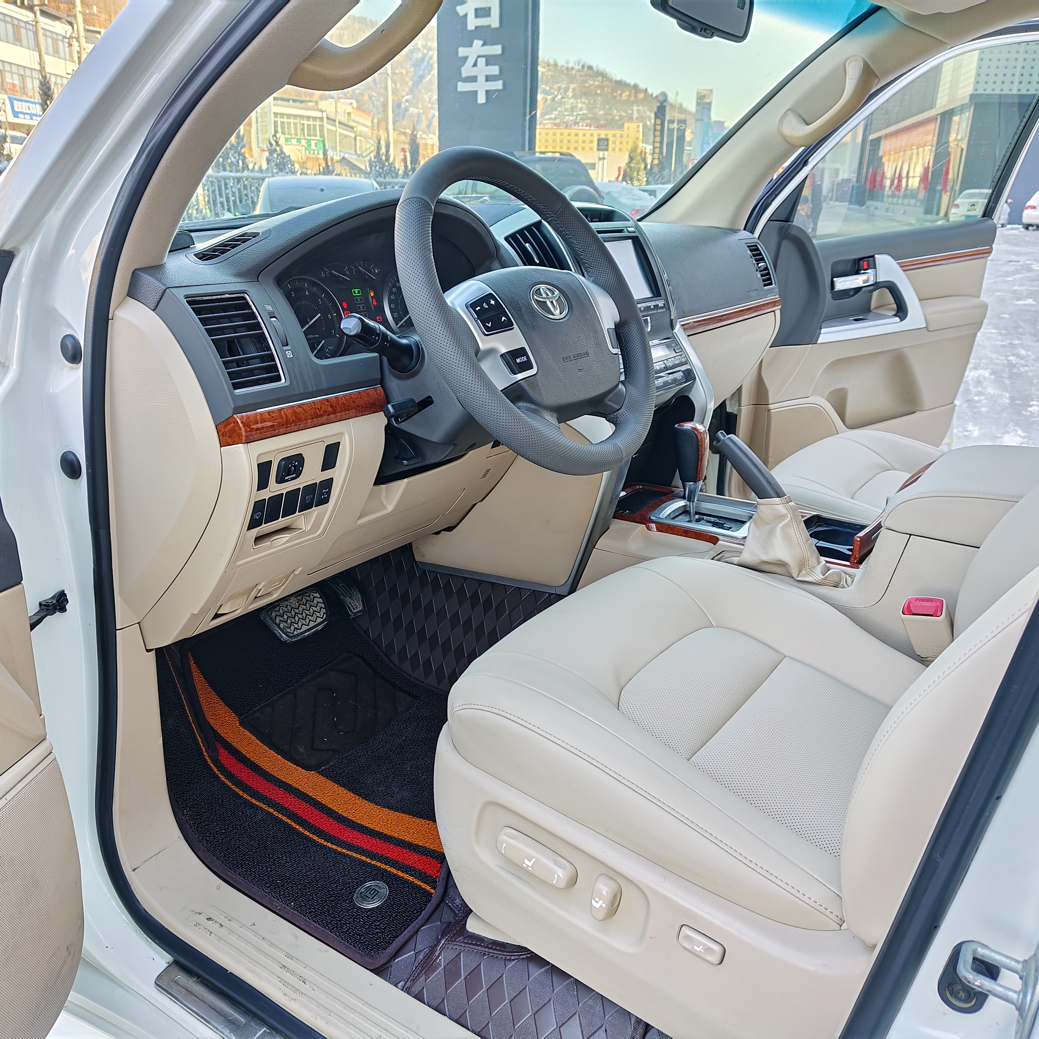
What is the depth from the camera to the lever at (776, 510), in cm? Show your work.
Opposite edges: (718, 432), (834, 586)
True span across the line of sight ≈ 24.8 cm
Span in the image = √((834 - 718)² + (586 - 432)²) = 193 px
Focal length ≈ 920 px
Distance from the camera = focal length · true span / span in the image = 920 · 24.8 / 193 = 118.2 cm
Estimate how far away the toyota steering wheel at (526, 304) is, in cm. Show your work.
Opposite edges: (426, 161), (621, 465)
True span across the line of sight ≈ 39.8 cm
Span in the image = √((621 - 426)² + (465 - 161)²) = 361 px
Distance from the camera = focal length · true span / span in the image = 920 · 39.8 / 361 = 101.4 cm
